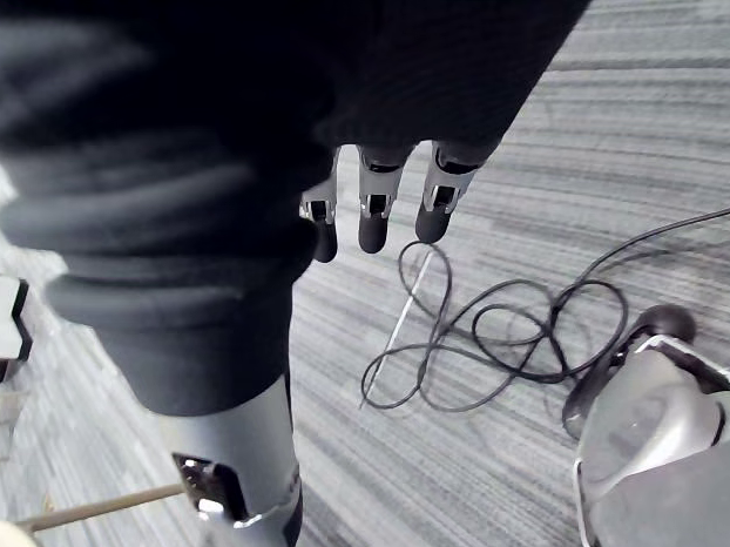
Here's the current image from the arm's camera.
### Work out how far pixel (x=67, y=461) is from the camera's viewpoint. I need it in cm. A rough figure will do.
135 cm

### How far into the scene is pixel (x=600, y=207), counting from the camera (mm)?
518 mm

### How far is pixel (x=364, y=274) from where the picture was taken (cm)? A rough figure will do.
72 cm

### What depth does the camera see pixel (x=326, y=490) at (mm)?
656 mm

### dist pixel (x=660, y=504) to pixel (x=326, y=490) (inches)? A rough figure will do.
24 in

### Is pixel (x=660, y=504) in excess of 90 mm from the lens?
yes

